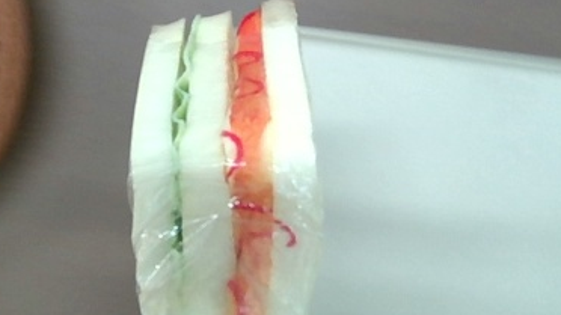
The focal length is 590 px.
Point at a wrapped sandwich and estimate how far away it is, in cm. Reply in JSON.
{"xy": [222, 226], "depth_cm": 13.0}
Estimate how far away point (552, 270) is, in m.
0.447
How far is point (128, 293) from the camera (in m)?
0.435
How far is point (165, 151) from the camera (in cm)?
13.2
